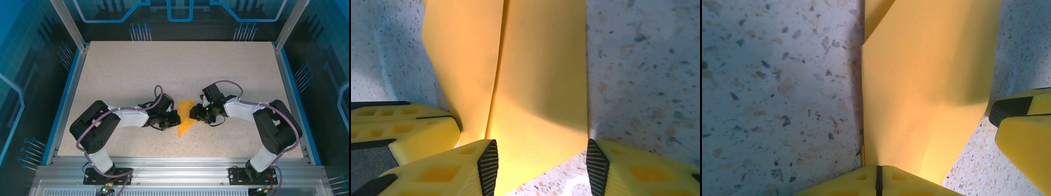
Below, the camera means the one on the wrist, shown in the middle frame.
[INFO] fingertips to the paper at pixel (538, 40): 5 centimeters
